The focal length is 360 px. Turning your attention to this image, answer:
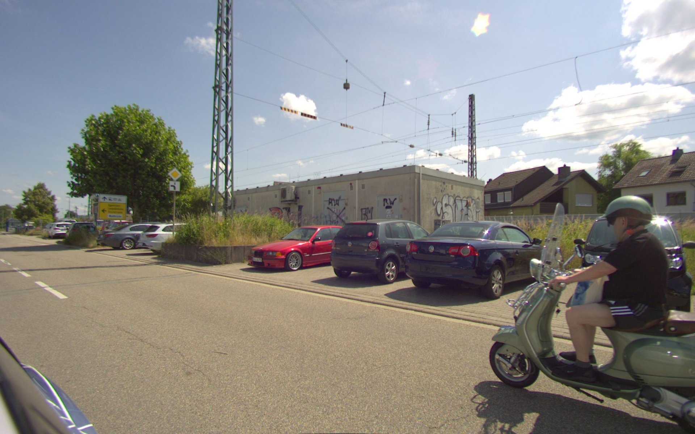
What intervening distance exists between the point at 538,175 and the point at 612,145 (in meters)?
19.6

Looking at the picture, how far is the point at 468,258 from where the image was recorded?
249 inches

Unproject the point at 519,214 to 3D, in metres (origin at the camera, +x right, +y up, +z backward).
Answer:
(18.00, 0.13, -36.57)

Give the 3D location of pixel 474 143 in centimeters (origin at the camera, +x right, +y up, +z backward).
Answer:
(1110, 591, -3043)

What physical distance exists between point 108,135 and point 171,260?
1448 centimetres

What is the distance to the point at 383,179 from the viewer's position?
15063 millimetres

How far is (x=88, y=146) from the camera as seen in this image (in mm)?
23178

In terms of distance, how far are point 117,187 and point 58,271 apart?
41.2ft

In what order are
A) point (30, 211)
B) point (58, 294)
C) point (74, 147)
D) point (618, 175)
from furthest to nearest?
point (30, 211)
point (618, 175)
point (74, 147)
point (58, 294)

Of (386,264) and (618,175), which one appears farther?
(618,175)

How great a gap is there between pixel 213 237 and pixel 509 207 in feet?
108

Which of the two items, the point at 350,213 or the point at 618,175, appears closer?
the point at 350,213

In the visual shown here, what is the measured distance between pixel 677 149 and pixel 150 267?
50.9m

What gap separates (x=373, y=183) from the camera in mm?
15455

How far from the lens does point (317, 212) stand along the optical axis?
18008mm

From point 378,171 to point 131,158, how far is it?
1638 cm

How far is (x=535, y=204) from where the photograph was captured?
1365 inches

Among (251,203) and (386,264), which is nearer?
(386,264)

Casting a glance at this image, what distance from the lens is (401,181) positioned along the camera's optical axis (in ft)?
47.2

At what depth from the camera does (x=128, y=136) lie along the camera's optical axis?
22.5 m

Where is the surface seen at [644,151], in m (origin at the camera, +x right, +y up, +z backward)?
(40.16, 8.30, -47.96)

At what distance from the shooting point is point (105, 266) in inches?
510

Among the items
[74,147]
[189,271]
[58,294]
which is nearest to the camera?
[58,294]
